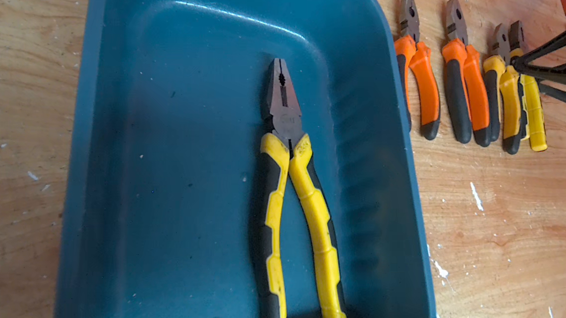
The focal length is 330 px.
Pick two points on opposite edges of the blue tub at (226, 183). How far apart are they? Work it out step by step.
True size ≈ 16.7 cm
Edges: (69, 170), (418, 200)
Size in pixels = √((418 - 69)² + (200 - 170)²) = 350 px
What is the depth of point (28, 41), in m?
0.171
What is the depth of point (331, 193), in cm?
23.5
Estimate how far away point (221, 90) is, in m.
0.215
